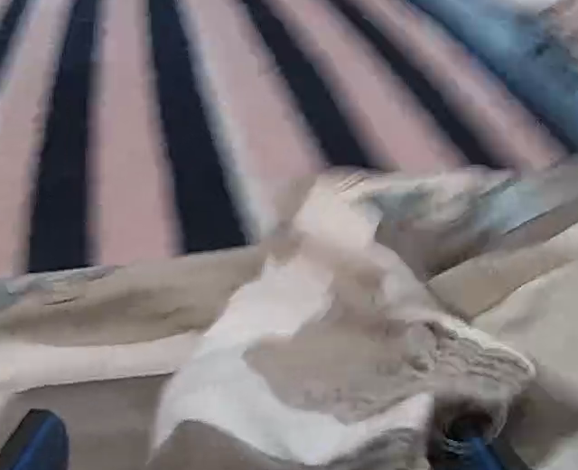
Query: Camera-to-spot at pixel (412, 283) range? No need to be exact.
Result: Approximately 15 cm.
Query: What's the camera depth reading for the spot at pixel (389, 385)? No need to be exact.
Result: It's roughly 12 cm from the lens.
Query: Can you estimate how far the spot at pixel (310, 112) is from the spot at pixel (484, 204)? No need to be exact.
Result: roughly 13 cm
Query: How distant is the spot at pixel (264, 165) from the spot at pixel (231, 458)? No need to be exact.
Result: Estimated: 18 cm.
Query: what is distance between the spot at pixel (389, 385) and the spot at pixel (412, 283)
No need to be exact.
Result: It's about 4 cm.
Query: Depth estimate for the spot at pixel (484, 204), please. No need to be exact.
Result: 20 cm from the camera.
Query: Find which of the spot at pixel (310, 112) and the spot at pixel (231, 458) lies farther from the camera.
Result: the spot at pixel (310, 112)
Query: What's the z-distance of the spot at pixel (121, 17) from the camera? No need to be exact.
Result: It's 41 cm away.
